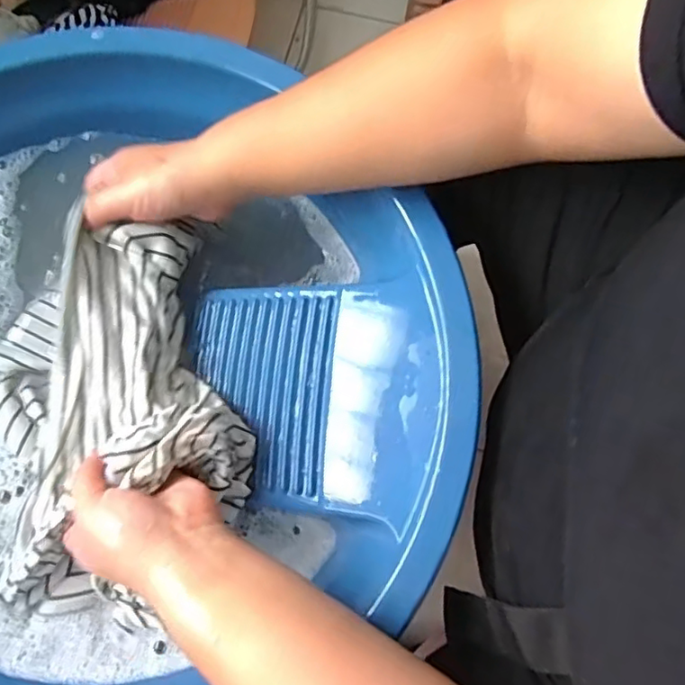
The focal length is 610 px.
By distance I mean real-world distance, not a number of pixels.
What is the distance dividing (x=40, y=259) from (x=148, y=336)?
0.412ft

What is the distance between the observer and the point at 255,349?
0.441 m

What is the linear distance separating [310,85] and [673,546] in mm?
293

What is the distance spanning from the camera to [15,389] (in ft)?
1.435

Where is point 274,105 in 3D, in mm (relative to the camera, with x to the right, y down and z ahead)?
(-42, -147, 368)

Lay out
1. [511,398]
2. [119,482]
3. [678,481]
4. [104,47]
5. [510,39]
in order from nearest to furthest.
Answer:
[678,481], [510,39], [119,482], [511,398], [104,47]

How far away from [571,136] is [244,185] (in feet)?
0.646

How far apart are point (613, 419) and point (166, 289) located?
30.8 cm

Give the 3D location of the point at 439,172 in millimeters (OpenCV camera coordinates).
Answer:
(56, -101, 358)

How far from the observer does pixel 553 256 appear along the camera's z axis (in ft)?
1.381

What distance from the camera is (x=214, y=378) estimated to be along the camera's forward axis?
44.2 cm

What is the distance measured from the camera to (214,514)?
0.341 metres

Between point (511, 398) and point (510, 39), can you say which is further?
point (511, 398)

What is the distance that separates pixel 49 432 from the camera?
0.394 metres

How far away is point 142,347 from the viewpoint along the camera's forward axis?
41.1 cm

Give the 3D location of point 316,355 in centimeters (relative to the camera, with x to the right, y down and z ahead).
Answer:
(-2.0, 0.8, 42.6)

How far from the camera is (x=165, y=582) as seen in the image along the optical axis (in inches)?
12.22

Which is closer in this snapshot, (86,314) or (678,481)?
(678,481)

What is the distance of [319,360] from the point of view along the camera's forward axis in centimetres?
42.5

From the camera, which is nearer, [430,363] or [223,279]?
[430,363]

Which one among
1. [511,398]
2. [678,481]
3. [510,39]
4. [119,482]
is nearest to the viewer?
[678,481]

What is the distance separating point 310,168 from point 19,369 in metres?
0.266

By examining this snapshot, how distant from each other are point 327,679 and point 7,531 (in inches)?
10.44
